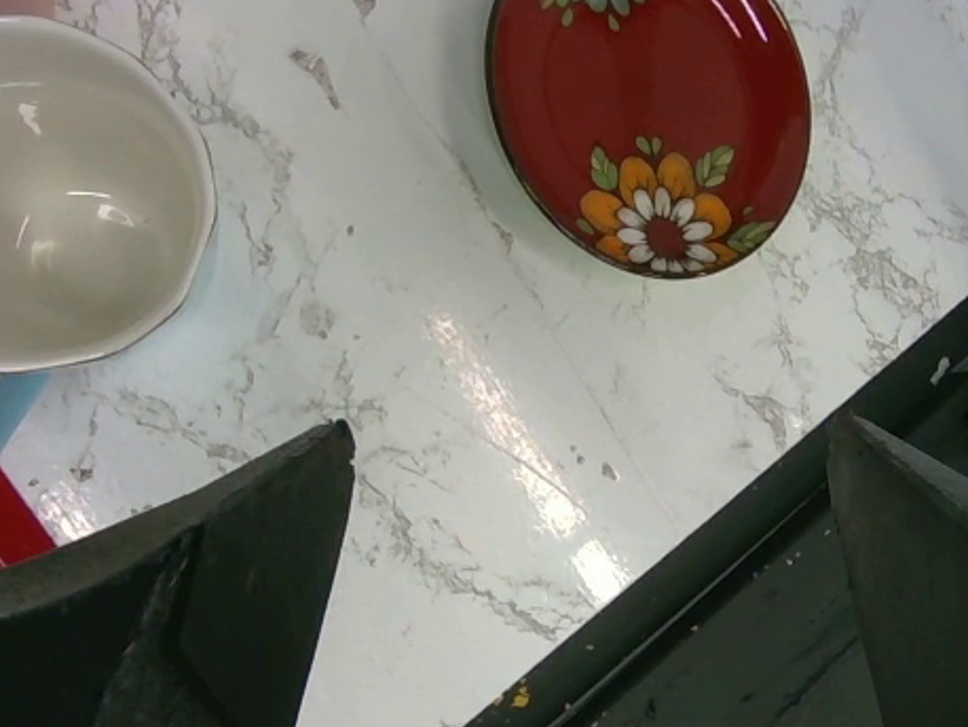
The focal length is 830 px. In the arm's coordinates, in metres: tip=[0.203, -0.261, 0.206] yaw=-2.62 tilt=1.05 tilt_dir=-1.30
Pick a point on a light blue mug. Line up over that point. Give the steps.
Light blue mug: at (36, 187)
Where the gripper would land: (402, 437)
Error right in the image ≈ -0.125 m
Error up in the image ≈ 0.082 m
Image right, in the arm's axes = (cos(yaw), sin(yaw)) = (cos(-2.62), sin(-2.62)) = (-0.867, -0.498)
Image up, in the arm's axes = (-sin(yaw), cos(yaw)) = (0.498, -0.867)
Move = error right * image right + error up * image up = -0.125 * (-0.867, -0.498) + 0.082 * (0.498, -0.867) = (0.149, -0.009) m
Target = tip + move = (0.203, -0.261) + (0.149, -0.009) = (0.352, -0.270) m
Length of the move = sqrt(0.149^2 + (-0.009)^2) = 0.149 m
Already lined up (within 0.02 m)? 0.149 >= 0.02, so no
